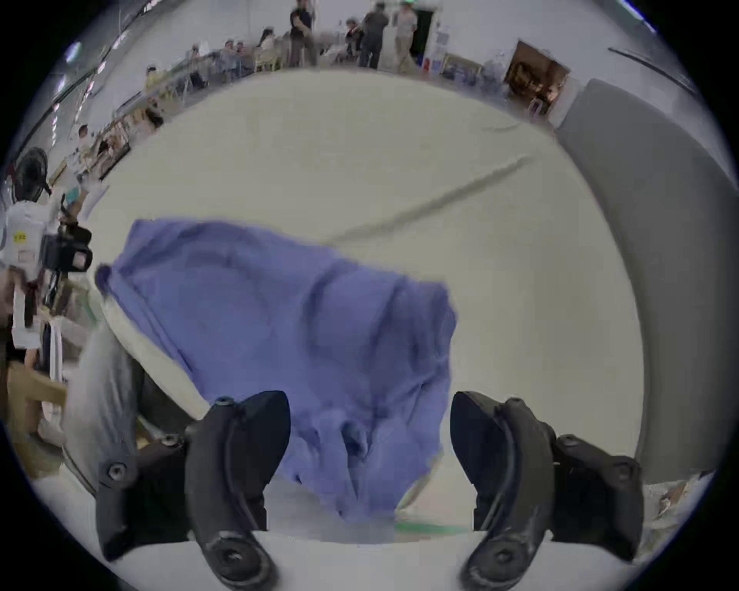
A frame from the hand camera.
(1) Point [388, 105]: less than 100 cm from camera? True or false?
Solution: True.
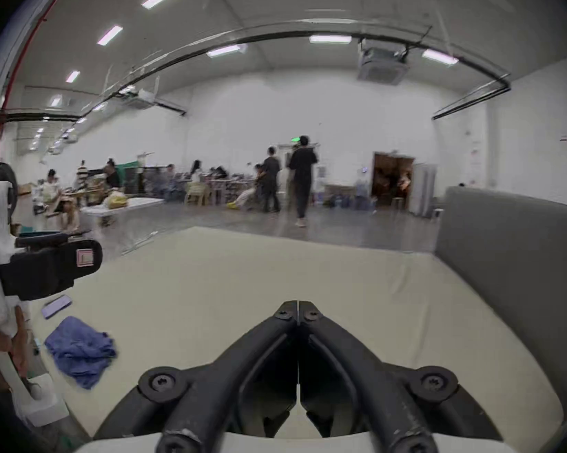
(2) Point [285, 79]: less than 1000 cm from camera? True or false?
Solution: True.
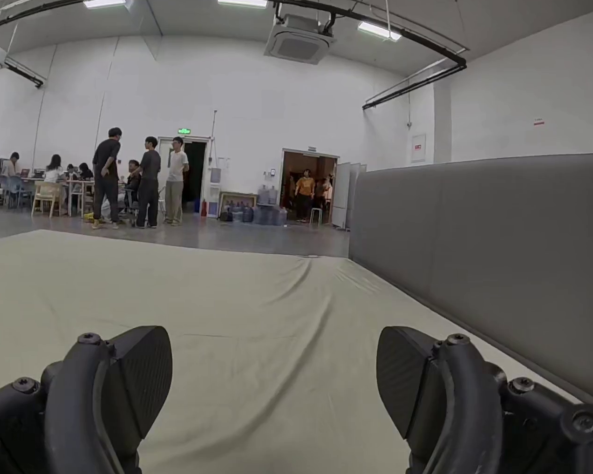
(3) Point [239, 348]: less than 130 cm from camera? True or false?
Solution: True.
